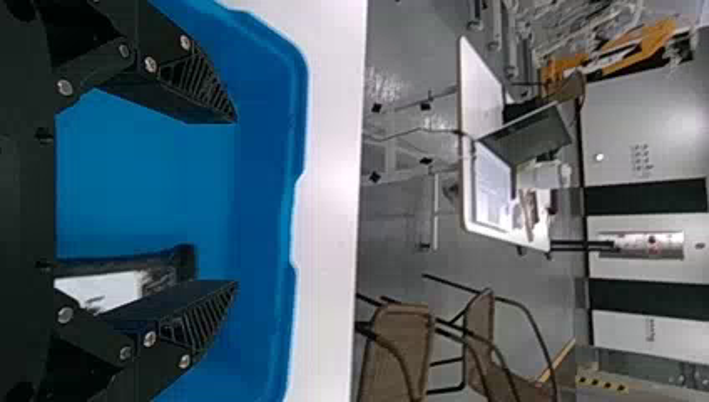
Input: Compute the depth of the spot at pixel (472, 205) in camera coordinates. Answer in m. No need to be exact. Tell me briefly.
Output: 1.0 metres, roughly.
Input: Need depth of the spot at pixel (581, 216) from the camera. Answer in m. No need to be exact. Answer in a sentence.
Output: The camera is 9.0 metres from the spot at pixel (581, 216).
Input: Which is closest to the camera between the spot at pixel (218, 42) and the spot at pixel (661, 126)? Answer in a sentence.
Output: The spot at pixel (218, 42) is closest.
